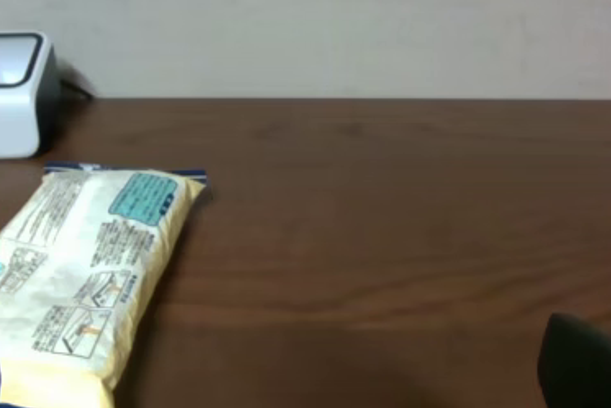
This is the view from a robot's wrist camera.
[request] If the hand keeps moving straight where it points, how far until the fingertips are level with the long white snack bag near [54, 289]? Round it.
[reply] 7 inches
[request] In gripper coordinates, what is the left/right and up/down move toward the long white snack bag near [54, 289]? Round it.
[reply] left 4 inches, down 4 inches
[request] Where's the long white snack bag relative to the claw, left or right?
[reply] left
